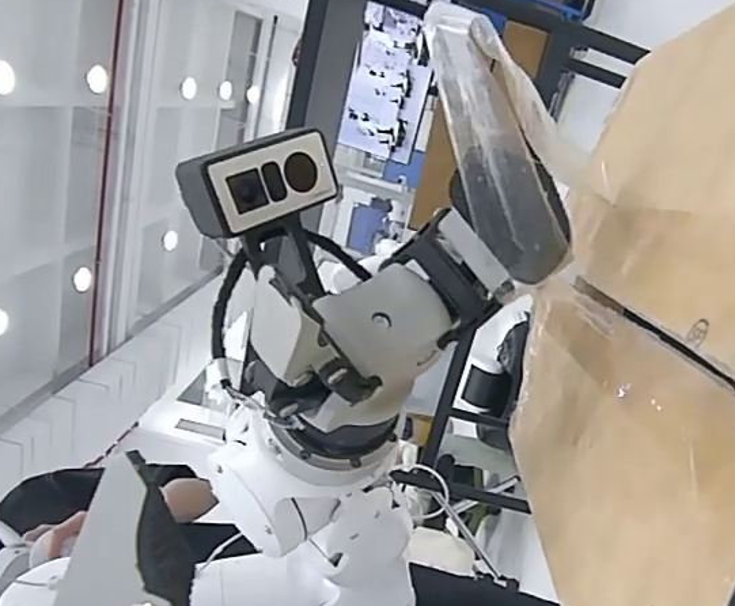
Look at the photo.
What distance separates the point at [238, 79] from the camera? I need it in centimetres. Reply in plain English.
The point at [238, 79] has a depth from the camera of 609.1 cm.

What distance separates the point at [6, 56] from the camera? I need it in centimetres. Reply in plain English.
The point at [6, 56] has a depth from the camera of 479.2 cm.

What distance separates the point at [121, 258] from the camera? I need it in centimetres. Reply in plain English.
The point at [121, 258] has a depth from the camera of 564.8 cm.

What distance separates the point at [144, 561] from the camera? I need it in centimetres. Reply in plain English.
The point at [144, 561] has a depth from the camera of 9.5 cm.

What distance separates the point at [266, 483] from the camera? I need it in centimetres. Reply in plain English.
The point at [266, 483] has a depth from the camera of 36.3 cm.

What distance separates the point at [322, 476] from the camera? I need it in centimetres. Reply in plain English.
The point at [322, 476] has a depth from the camera of 34.4 cm.

